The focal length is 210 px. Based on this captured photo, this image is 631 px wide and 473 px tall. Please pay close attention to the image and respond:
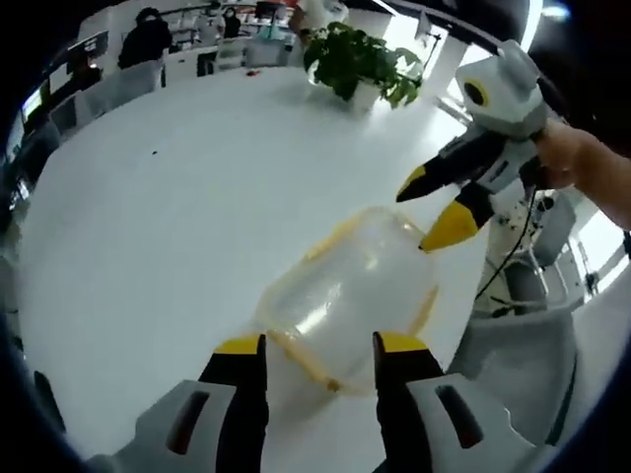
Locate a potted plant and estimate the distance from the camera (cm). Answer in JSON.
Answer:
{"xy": [355, 59], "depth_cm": 40.4}

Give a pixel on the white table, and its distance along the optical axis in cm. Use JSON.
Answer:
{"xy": [167, 207], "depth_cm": 23.5}

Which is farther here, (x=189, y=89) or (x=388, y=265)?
(x=189, y=89)

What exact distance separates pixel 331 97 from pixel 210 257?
2.231ft

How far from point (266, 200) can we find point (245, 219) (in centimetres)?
4.3

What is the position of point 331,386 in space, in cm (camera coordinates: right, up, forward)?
(1.1, -14.8, 16.9)

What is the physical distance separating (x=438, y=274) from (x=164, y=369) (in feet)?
1.23

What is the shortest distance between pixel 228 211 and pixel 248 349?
211mm

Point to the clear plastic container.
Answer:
[347,296]

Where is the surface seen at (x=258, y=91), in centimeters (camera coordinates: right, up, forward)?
(-20.3, 47.7, 54.0)

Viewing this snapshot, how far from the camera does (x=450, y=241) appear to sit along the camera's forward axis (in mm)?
140

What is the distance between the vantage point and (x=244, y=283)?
0.21m

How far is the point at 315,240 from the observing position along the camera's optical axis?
10.37 inches

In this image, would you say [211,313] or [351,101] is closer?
[211,313]

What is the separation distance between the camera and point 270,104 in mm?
479

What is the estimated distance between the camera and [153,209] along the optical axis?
0.23 metres

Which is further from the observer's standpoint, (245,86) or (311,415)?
(245,86)

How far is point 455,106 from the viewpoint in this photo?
2.63m

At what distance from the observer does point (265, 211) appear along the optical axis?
0.27 meters

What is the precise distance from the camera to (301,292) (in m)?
0.22
